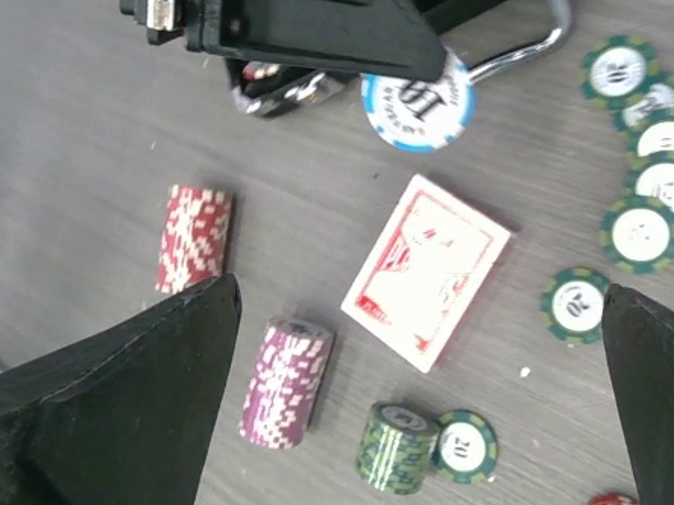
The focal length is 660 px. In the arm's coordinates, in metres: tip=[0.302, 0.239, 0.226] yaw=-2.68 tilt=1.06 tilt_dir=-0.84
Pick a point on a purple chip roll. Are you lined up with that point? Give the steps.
Purple chip roll: pixel (289, 363)
Going straight down, the gripper lands at: (596, 302)
Error right in the image: about -0.166 m
Error up in the image: about -0.036 m
Image right, in the arm's axes = (cos(yaw), sin(yaw)) = (cos(-2.68), sin(-2.68)) = (-0.895, -0.445)
Image up, in the arm's axes = (-sin(yaw), cos(yaw)) = (0.445, -0.895)
Move = error right * image right + error up * image up = -0.166 * (-0.895, -0.445) + (-0.036) * (0.445, -0.895) = (0.133, 0.106) m
New position = tip + move = (0.302, 0.239) + (0.133, 0.106) = (0.435, 0.345) m
Distance to move = sqrt(0.133^2 + 0.106^2) = 0.170 m
Lined up (within 0.02 m)? 0.170 >= 0.02, so no
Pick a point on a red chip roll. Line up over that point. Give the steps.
Red chip roll: pixel (199, 208)
Going straight down, the gripper lands at: (596, 302)
Error right in the image: about -0.238 m
Error up in the image: about 0.057 m
Image right, in the arm's axes = (cos(yaw), sin(yaw)) = (cos(-2.68), sin(-2.68)) = (-0.895, -0.445)
Image up, in the arm's axes = (-sin(yaw), cos(yaw)) = (0.445, -0.895)
Move = error right * image right + error up * image up = -0.238 * (-0.895, -0.445) + 0.057 * (0.445, -0.895) = (0.238, 0.055) m
New position = tip + move = (0.302, 0.239) + (0.238, 0.055) = (0.540, 0.294) m
Distance to move = sqrt(0.238^2 + 0.055^2) = 0.244 m
Lined up before moving (within 0.02 m)? 0.244 >= 0.02, so no
